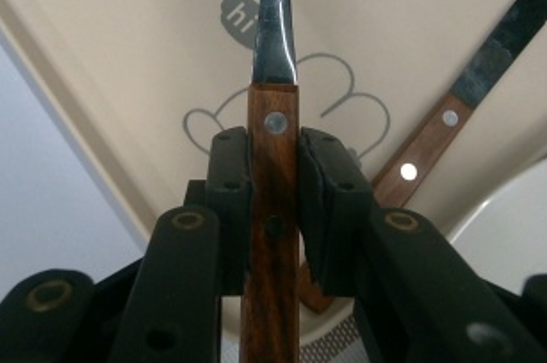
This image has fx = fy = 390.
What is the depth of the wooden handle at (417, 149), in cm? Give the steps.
Real span ≈ 1.4 cm
Opposite edges: (405, 140), (435, 163)
Apparent span = sqrt((435 - 405)^2 + (163 - 140)^2) = 38 px
Distance from the camera = focal length * real span / apparent span = 390 * 1.4 / 38 = 14.4 cm
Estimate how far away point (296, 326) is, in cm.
9.0
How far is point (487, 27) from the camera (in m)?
0.163
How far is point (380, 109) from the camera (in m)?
0.159
